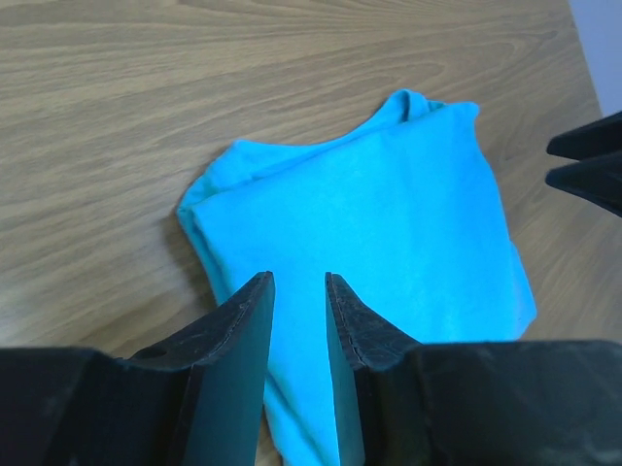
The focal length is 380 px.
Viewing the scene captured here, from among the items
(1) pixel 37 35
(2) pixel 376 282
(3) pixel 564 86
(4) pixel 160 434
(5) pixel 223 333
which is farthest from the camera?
(3) pixel 564 86

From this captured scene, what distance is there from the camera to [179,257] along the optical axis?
199mm

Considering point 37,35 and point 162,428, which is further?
point 37,35

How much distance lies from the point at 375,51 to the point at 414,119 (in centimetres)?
6.4

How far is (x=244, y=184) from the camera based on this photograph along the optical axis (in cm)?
21.5

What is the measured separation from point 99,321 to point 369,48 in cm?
26.8

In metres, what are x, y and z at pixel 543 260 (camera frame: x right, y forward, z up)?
(0.252, 0.413, -0.024)

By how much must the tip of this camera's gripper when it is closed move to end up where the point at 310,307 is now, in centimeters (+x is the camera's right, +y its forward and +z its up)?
(0.4, 6.6, -2.3)

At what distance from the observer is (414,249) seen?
0.889 feet

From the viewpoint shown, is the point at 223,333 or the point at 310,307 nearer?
the point at 223,333

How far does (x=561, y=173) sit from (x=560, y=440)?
0.940 ft

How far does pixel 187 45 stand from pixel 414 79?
19.5 cm

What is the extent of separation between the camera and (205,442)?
0.214 ft

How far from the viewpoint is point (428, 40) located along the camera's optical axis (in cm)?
34.3

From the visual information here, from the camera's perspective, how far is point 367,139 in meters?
0.264

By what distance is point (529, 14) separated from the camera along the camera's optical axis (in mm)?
466

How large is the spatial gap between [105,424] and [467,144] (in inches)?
13.02

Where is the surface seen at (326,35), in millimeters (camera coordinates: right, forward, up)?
(9, 274, 148)

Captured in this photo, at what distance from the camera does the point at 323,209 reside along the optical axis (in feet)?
0.758

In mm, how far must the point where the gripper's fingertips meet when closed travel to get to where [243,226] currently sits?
63

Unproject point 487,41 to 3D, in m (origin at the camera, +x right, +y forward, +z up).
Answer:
(0.186, 0.403, 0.211)

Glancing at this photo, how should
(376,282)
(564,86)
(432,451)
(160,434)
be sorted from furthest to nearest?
(564,86) → (376,282) → (160,434) → (432,451)

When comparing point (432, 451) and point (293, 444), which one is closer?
point (432, 451)

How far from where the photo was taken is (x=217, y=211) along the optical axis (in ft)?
0.634

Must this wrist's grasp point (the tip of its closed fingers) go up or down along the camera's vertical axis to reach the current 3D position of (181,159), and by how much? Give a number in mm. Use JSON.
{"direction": "up", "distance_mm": 59}

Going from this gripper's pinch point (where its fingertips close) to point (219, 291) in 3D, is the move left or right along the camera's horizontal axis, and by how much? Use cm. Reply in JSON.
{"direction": "left", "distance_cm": 4.2}

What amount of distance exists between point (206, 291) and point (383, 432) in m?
0.169
